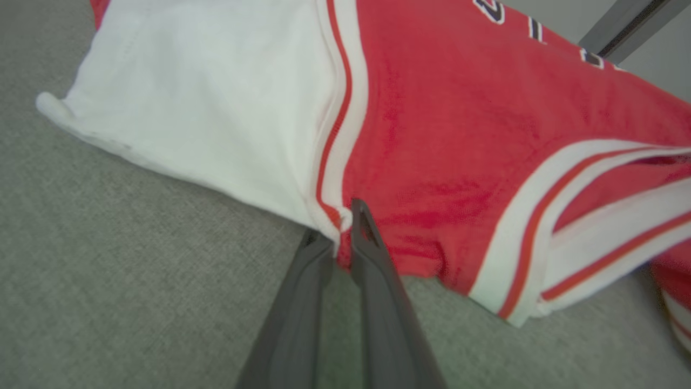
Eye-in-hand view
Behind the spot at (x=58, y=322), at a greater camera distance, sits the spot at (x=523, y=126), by 0.051 m.
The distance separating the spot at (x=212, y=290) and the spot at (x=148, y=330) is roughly 0.024 m.
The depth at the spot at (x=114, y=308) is 0.088 m.
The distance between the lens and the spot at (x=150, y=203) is 0.101 m.
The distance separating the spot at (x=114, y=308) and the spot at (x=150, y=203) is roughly 0.038 m.
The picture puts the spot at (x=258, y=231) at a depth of 0.100 m.
